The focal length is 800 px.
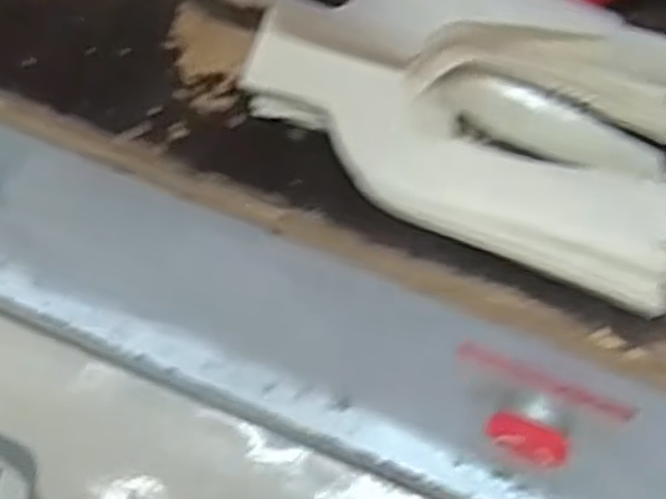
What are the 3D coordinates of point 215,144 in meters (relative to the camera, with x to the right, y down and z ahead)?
(-0.046, -0.043, 0.334)

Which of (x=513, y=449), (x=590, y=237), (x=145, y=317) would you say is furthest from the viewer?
(x=145, y=317)

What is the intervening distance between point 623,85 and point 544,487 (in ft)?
0.83

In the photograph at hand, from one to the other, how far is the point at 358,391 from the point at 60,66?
250 mm

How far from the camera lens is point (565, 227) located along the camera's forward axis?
0.906 ft

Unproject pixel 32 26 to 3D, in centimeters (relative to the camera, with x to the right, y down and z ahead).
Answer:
(-12.9, -9.8, 37.6)

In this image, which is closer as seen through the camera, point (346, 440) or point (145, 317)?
point (346, 440)

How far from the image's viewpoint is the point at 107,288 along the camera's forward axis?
551mm

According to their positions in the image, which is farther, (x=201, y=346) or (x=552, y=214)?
(x=201, y=346)

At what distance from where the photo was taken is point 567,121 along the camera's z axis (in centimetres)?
32.4

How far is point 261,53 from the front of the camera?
334 millimetres

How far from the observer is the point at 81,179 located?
56.9cm

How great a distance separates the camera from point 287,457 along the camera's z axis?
1.918 feet

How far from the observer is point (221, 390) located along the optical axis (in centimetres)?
51.7

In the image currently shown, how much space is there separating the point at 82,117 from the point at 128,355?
227mm

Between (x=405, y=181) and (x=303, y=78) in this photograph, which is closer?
(x=405, y=181)

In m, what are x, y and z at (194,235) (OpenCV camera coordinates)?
(-0.087, -0.009, 0.535)

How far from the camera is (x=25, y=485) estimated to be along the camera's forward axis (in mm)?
596

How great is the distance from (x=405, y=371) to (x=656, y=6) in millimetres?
256

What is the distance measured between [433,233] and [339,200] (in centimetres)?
3.9

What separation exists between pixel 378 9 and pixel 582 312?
13.2 centimetres

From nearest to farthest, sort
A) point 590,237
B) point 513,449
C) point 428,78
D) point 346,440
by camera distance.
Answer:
point 590,237 → point 428,78 → point 513,449 → point 346,440

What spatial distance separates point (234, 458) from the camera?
23.11 inches
